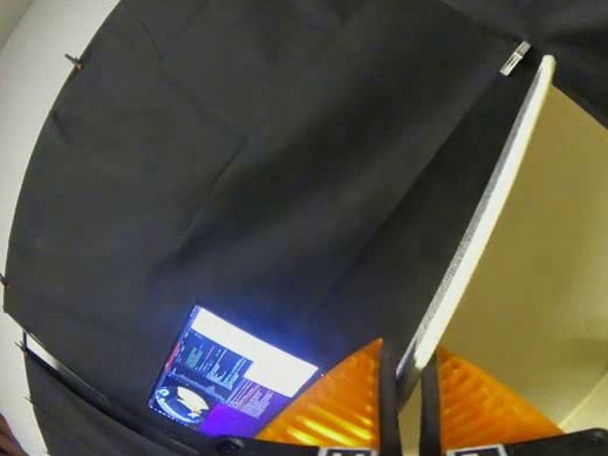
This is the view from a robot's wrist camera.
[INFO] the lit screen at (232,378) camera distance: 861 mm
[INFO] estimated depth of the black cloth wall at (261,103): 908 mm
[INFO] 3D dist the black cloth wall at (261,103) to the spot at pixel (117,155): 469 mm
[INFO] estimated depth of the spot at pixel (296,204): 899 mm
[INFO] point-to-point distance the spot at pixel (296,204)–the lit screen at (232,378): 506 mm
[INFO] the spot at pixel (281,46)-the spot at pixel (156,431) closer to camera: The spot at pixel (281,46)
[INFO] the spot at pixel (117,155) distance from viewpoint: 1011 mm
